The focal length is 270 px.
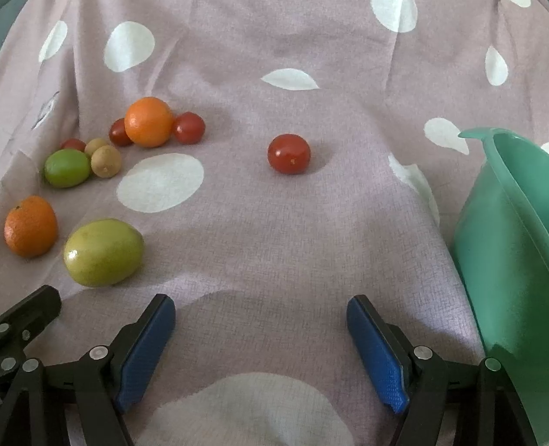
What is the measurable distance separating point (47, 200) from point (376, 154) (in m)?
0.250

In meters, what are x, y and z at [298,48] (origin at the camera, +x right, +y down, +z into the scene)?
(0.030, -0.202, 0.263)

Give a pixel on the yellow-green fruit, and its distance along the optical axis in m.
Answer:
(104, 252), 0.103 m

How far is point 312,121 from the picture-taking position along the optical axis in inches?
8.78

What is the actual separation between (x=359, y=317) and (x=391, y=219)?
0.185 feet

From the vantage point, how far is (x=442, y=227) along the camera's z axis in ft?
0.530

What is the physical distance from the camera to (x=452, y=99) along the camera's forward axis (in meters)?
0.277

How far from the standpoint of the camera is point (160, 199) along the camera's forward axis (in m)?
0.169

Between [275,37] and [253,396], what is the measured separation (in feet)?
1.064

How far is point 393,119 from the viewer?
0.272m

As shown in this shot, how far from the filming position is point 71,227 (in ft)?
0.474

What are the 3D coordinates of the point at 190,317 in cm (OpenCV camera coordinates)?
(-3.7, 4.2, 10.9)

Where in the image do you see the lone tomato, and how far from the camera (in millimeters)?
[289,153], 176 millimeters

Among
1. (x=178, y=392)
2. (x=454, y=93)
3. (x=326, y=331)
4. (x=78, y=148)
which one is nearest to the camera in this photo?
(x=178, y=392)

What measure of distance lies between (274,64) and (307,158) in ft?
0.567

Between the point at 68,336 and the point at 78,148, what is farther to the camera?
the point at 78,148

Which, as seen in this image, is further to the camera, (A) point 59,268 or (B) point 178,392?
(A) point 59,268

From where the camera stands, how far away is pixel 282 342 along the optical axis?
0.100m

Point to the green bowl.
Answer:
(533,277)

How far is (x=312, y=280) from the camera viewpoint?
0.129 metres
